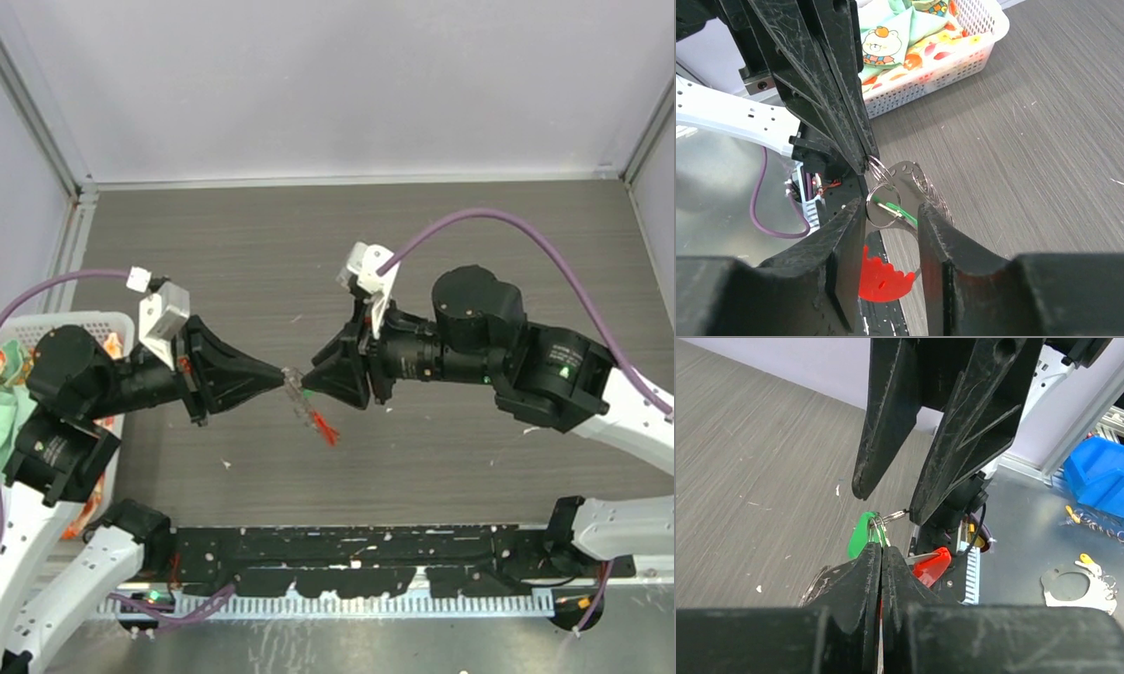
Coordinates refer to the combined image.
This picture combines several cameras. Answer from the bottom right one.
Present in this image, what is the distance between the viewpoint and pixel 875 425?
16.3cm

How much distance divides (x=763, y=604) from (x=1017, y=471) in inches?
25.78

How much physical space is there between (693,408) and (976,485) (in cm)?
55.3

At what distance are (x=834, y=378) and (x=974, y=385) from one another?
2.493 ft

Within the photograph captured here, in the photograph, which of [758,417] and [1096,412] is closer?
[758,417]

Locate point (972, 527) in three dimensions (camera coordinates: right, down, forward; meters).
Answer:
(0.137, 0.042, 0.692)

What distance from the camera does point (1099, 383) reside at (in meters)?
0.75

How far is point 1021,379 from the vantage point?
166mm

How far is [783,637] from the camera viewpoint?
33 millimetres

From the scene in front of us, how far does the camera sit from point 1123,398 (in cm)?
136.6

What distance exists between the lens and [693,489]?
551mm

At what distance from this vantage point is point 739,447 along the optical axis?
0.64 metres

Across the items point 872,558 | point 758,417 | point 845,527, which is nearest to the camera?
point 872,558

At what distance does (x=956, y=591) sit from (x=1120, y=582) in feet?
1.22

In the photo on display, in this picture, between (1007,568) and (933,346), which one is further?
(1007,568)

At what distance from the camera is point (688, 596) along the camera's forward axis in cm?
44.3

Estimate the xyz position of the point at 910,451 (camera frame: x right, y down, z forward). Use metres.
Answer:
(0.023, -0.120, 0.798)
